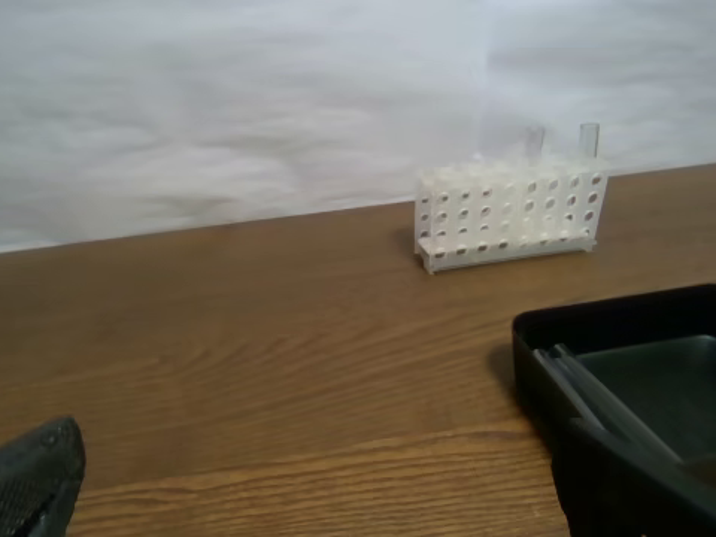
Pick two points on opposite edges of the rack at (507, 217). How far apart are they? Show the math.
Physical size ≈ 18.4 cm
Opposite edges: (415, 210), (606, 183)
Apparent size = √((606 - 415)² + (210 - 183)²) = 193 px
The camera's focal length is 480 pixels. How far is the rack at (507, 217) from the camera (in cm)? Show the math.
Depth = focal length × physical size / apparent size = 480 × 18.4 / 193 = 45.8 cm
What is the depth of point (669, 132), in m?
0.650
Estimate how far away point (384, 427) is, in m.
0.317
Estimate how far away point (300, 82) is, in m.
0.558
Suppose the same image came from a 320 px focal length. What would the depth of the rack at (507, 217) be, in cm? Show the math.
Depth = focal length × physical size / apparent size = 320 × 18.4 / 193 = 30.5 cm
